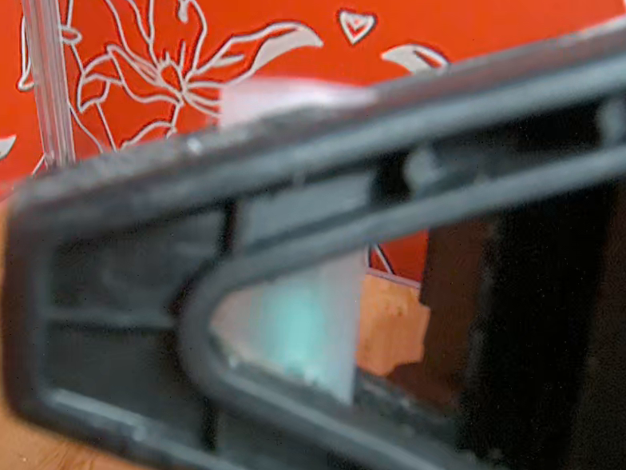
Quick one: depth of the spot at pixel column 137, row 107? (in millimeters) Roughly 775 millimeters.
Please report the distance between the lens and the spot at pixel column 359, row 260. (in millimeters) Roughly 52 millimeters.
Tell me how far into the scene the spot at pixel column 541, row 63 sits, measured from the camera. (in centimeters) Roughly 4.8 centimeters.
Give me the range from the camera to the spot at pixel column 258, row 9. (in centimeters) Roughly 66.7 centimeters.
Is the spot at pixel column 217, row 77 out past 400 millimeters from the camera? Yes.
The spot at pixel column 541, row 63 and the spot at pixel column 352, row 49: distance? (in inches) Roughly 25.2 inches.
